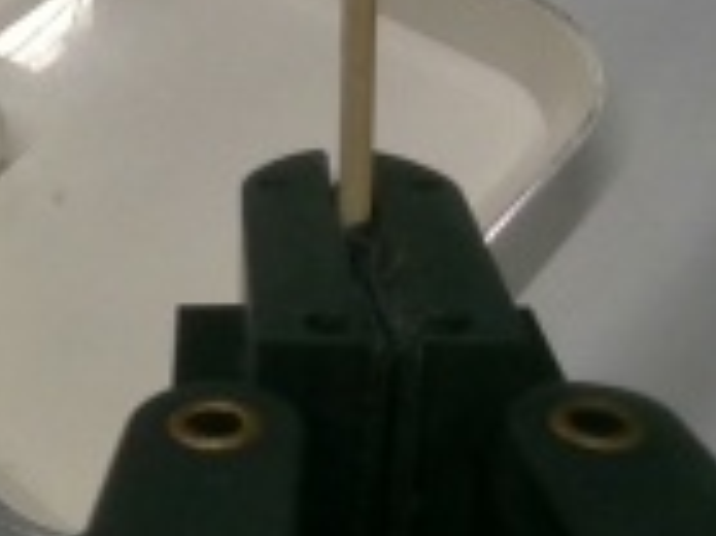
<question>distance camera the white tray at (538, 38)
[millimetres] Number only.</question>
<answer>240</answer>
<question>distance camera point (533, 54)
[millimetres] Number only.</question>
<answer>242</answer>
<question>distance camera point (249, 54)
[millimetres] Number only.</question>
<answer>252</answer>
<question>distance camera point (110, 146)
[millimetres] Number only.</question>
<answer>233</answer>
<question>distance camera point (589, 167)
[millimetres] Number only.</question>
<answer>236</answer>
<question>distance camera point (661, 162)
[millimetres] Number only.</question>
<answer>237</answer>
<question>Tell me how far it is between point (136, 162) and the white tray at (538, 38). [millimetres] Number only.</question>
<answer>89</answer>
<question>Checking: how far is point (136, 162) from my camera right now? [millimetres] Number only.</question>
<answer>231</answer>
